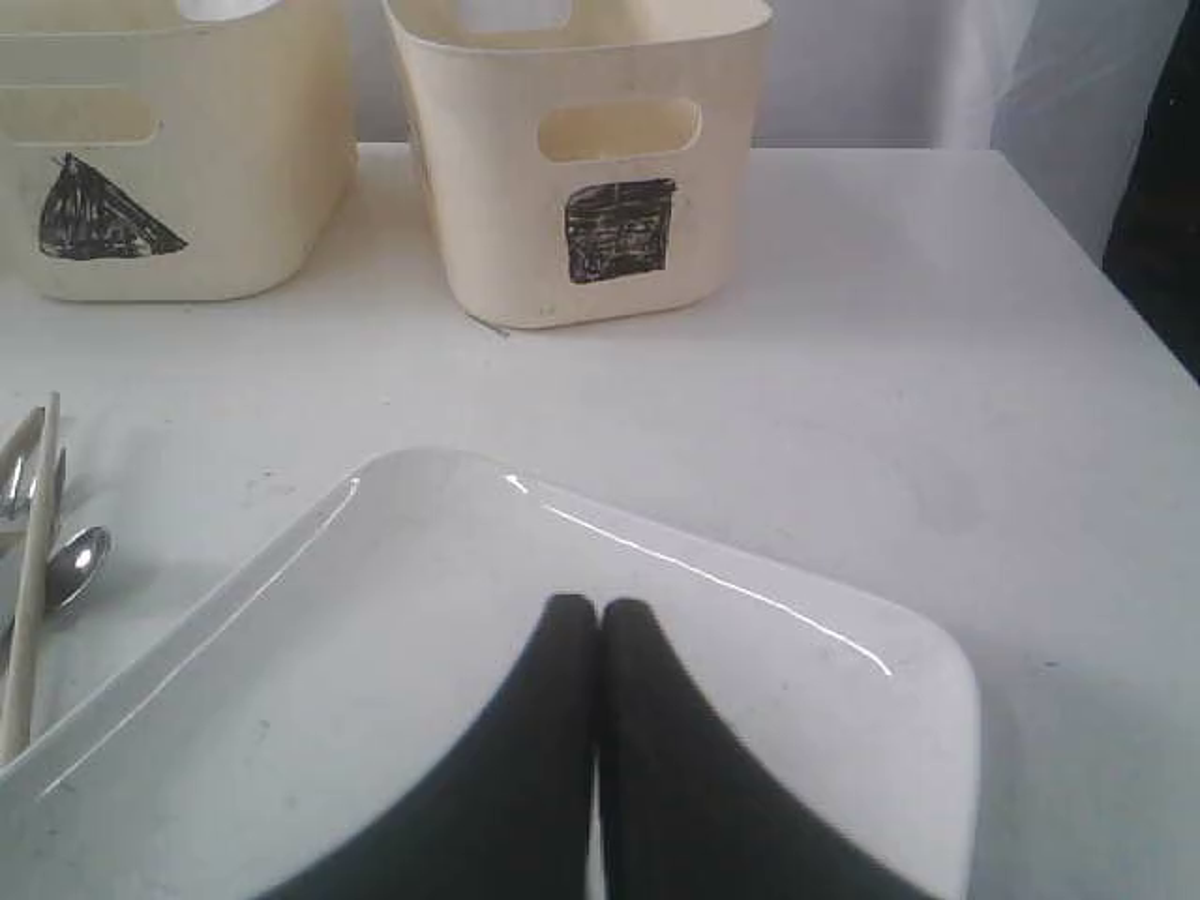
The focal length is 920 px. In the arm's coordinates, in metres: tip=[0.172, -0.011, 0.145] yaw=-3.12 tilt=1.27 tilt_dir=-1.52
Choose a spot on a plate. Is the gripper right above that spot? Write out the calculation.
Plate: at (375, 638)
Where the gripper would land: below the image
Gap right in the image ≈ -0.089 m
Gap up in the image ≈ 0.143 m
Image right, in the arm's axes = (cos(yaw), sin(yaw)) = (cos(-3.12), sin(-3.12)) = (-1.000, -0.022)
Image up, in the arm's axes = (-sin(yaw), cos(yaw)) = (0.022, -1.000)
Move = gap right × image right + gap up × image up = -0.089 × (-1.000, -0.022) + 0.143 × (0.022, -1.000) = (0.092, -0.141) m
Goal = tip + move = (0.172, -0.011) + (0.092, -0.141) = (0.264, -0.152) m
Length of the move = √(0.092² + (-0.141)²) = 0.168 m
Lined up (within 0.02 m)? 0.168 ≥ 0.02, so no
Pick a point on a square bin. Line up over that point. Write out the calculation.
Square bin: at (580, 162)
Where the gripper would land: below the image
Gap right in the image ≈ -0.013 m
Gap up in the image ≈ 0.347 m
Image right, in the arm's axes = (cos(yaw), sin(yaw)) = (cos(-3.12), sin(-3.12)) = (-1.000, -0.022)
Image up, in the arm's axes = (-sin(yaw), cos(yaw)) = (0.022, -1.000)
Move = gap right × image right + gap up × image up = -0.013 × (-1.000, -0.022) + 0.347 × (0.022, -1.000) = (0.021, -0.347) m
Goal = tip + move = (0.172, -0.011) + (0.021, -0.347) = (0.193, -0.358) m
Length of the move = √(0.021² + (-0.347)²) = 0.348 m
Lined up already (within 0.02 m)? 0.348 ≥ 0.02, so no
